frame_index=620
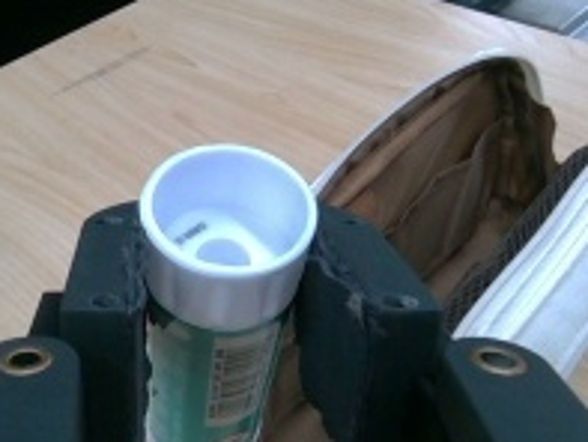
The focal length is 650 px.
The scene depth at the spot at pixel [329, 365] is 8.8 cm.
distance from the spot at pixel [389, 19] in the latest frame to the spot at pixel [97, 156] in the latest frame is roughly 26.4 cm
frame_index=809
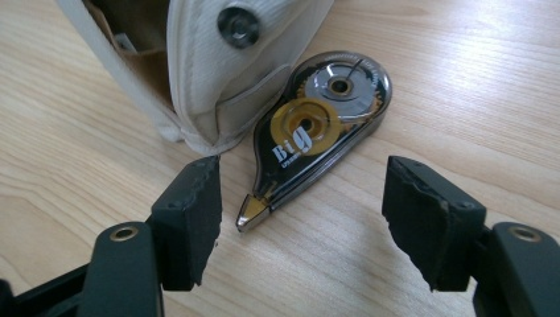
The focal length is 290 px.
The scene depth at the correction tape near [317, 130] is 12.4 cm.
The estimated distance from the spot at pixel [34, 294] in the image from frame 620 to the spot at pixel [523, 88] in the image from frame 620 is 25.9 cm.
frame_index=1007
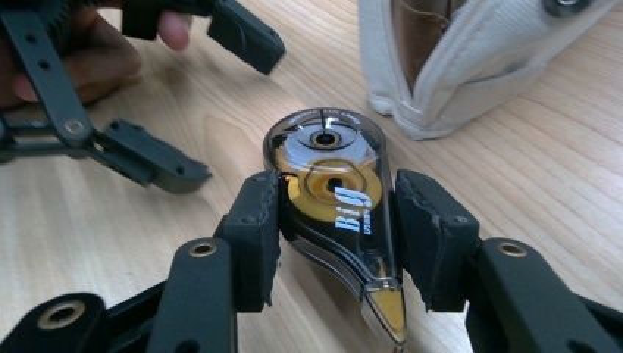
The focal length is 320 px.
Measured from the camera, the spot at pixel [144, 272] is 12.8 cm away.
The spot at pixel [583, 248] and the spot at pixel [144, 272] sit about 16.4 cm from each other.
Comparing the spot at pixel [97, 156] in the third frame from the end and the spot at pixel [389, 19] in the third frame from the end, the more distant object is the spot at pixel [389, 19] in the third frame from the end.
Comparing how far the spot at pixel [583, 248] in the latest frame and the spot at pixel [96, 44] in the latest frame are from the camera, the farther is the spot at pixel [96, 44] in the latest frame.
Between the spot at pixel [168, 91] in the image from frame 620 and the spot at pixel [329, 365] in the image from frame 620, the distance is 40.2 cm.
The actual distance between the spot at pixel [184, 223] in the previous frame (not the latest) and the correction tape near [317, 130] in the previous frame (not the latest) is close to 7.5 cm.
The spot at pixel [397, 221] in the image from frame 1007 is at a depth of 8.7 cm.
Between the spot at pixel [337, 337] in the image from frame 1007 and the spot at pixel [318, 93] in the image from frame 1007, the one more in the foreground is the spot at pixel [337, 337] in the image from frame 1007.
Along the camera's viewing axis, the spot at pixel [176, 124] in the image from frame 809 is 12.0 cm out.
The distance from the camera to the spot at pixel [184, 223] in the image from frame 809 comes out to 6.6 cm.
